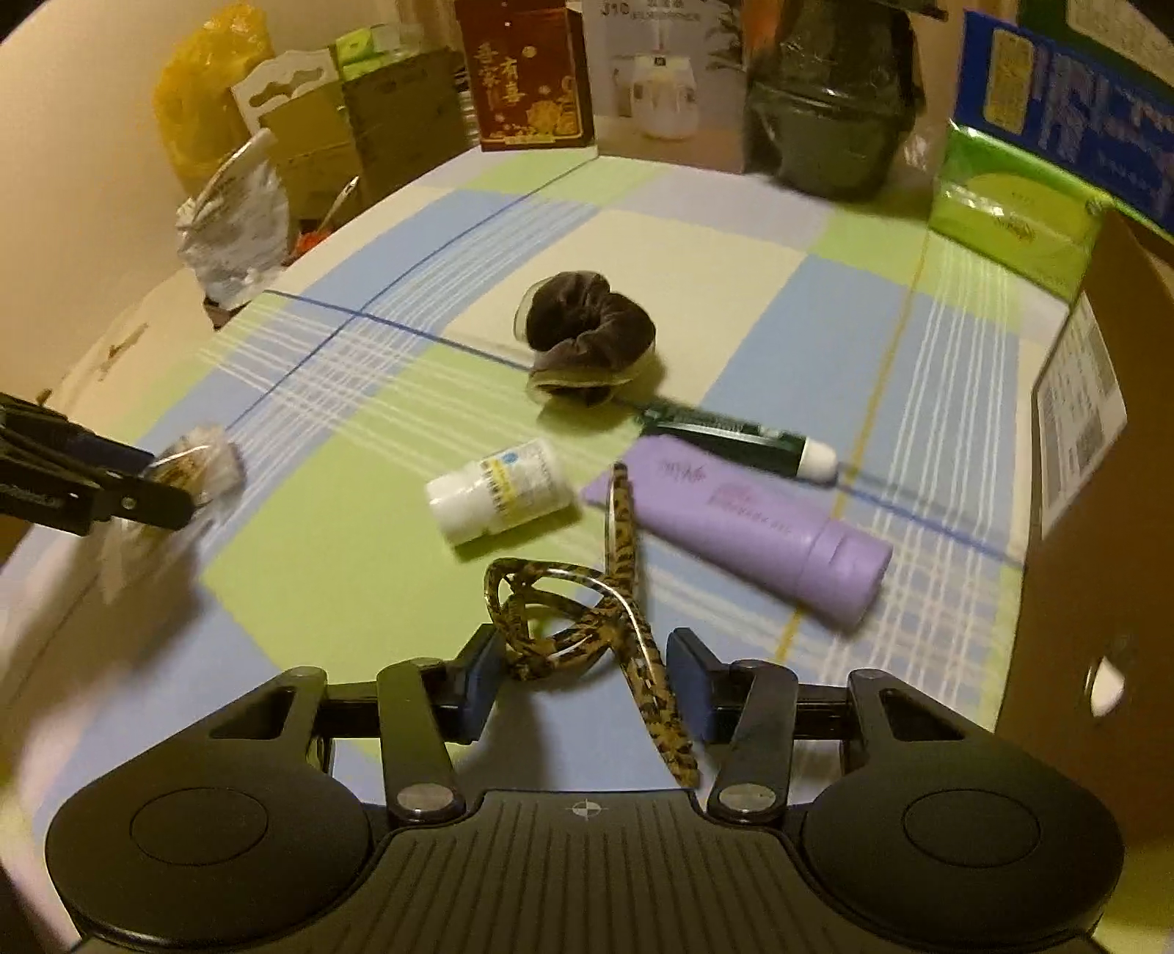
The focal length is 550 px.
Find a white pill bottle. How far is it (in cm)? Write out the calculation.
Position in the image: (507, 488)
Opposite edges: (434, 517), (561, 468)
Size in the image = √((561 − 434)² + (517 − 468)²) = 136 px
Actual size ≈ 4.7 cm
Depth = focal length × actual size / size in the image = 550 × 4.7 / 136 = 19.0 cm
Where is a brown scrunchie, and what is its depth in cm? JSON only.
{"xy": [588, 336], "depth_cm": 21.3}
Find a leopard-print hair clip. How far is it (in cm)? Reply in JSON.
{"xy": [617, 624], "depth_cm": 15.0}
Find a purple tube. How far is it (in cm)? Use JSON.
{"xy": [731, 514], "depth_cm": 17.6}
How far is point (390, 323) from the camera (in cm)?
29.5
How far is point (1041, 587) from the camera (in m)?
0.144
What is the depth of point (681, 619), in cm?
17.5
